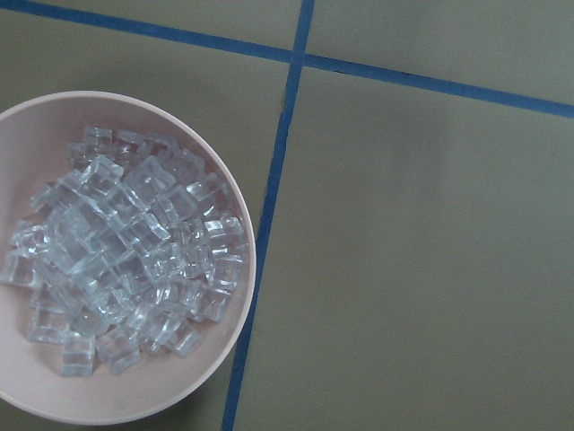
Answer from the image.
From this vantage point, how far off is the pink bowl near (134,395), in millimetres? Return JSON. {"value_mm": 271}
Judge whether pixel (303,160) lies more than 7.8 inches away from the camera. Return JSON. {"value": true}
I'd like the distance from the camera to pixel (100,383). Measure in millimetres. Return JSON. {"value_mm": 286}
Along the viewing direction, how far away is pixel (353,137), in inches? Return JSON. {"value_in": 13.4}
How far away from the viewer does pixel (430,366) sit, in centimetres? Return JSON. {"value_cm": 34.8}
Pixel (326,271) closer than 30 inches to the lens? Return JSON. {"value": true}
